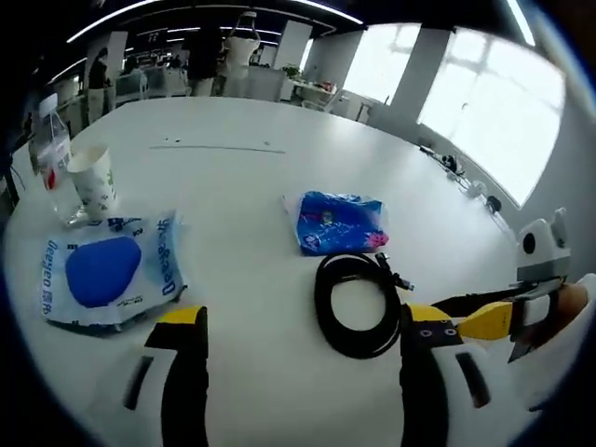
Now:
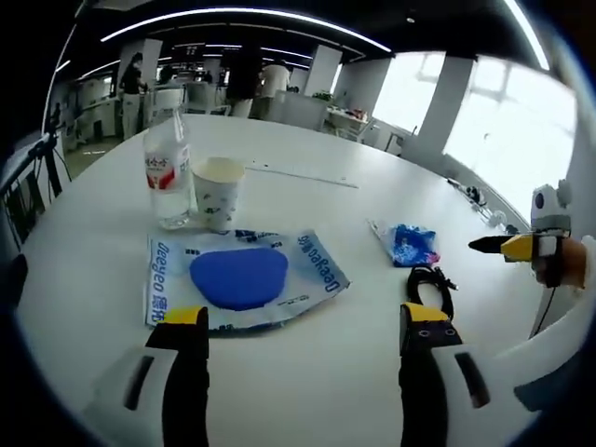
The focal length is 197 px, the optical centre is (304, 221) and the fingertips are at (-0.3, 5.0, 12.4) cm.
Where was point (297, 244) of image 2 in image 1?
[156, 230]
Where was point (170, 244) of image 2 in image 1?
[59, 241]
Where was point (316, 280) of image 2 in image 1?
[156, 278]
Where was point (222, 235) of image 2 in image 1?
[95, 226]
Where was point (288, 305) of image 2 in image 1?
[123, 307]
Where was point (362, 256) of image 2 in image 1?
[262, 239]
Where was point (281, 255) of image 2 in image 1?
[136, 245]
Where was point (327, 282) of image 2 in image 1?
[166, 282]
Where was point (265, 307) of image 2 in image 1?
[108, 307]
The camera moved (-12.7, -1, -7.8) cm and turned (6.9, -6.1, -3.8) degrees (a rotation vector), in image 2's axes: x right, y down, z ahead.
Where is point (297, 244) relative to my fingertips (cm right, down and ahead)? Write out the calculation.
Same point in image 1: (156, 230)
Lens distortion: too large to triangulate
Estimated depth ≈ 25.3 cm
Right of the camera = (x - centre x) * depth / focal length = (297 - 304) * 25.3 / 197 = -0.9 cm
Down from the camera = (y - centre y) * depth / focal length = (244 - 221) * 25.3 / 197 = 3.0 cm
Offset = (right, down, depth) - fingertips = (-0.9, 3.0, 25.3) - (-0.3, 5.0, 12.4) = (-0.6, -2.0, 12.9) cm
Between the fingers? no
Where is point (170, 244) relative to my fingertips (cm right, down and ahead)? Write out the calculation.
Same point in image 1: (59, 241)
Lens distortion: too large to triangulate
Estimated depth ≈ 19.0 cm
Right of the camera ≈ -15.5 cm
Down from the camera ≈ 2.7 cm
Offset = (right, down, depth) - fingertips = (-15.5, 2.7, 19.0) - (-0.3, 5.0, 12.4) = (-15.2, -2.3, 6.6) cm
Between the fingers? no
